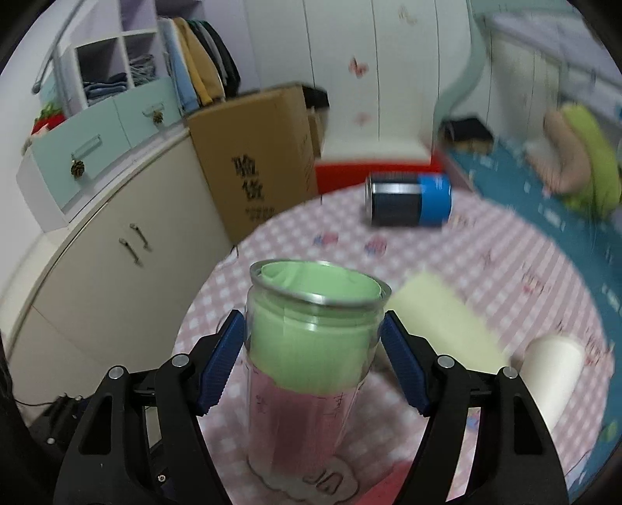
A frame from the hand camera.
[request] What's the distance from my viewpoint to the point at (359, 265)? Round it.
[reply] 28 cm
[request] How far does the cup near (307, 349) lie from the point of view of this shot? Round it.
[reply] 9 cm
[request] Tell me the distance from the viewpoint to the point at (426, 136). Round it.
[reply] 136 cm
